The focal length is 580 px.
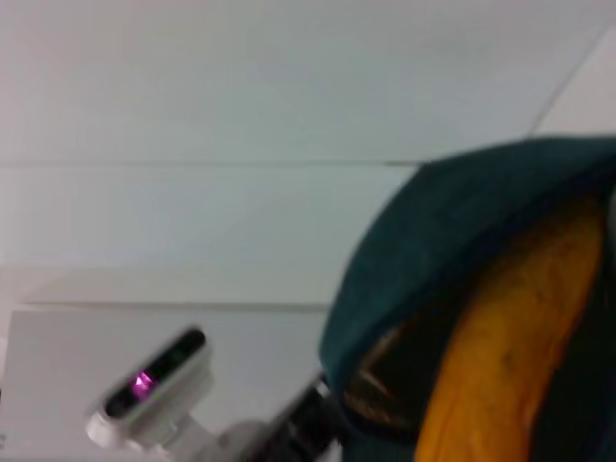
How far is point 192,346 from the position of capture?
364 mm

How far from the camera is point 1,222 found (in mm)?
784

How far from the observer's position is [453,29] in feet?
1.501

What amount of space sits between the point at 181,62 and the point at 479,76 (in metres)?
0.256

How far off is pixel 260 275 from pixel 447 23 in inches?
25.10

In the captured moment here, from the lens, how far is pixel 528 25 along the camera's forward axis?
1.493 feet

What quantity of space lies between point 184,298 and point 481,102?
0.764 m

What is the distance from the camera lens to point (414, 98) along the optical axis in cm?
53.9

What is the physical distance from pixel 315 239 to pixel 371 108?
32.2cm

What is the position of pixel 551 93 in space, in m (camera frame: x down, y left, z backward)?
(-0.127, -0.217, -0.536)

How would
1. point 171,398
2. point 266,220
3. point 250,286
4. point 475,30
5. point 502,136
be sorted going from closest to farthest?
point 171,398, point 475,30, point 502,136, point 266,220, point 250,286

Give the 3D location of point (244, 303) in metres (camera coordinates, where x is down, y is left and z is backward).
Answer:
(0.148, 0.145, -1.221)

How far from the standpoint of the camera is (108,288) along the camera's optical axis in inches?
41.63

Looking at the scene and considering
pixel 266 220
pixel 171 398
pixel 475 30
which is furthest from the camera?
pixel 266 220

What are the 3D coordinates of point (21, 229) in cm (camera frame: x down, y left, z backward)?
(-0.5, 40.0, -80.5)

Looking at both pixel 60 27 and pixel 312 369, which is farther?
pixel 312 369

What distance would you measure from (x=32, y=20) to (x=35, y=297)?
780mm

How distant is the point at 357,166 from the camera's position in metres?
0.653

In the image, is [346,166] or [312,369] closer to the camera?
[346,166]

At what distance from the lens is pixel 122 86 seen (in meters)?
0.521

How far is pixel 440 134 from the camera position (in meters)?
0.594

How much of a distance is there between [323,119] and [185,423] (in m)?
0.319

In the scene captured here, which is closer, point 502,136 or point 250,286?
point 502,136
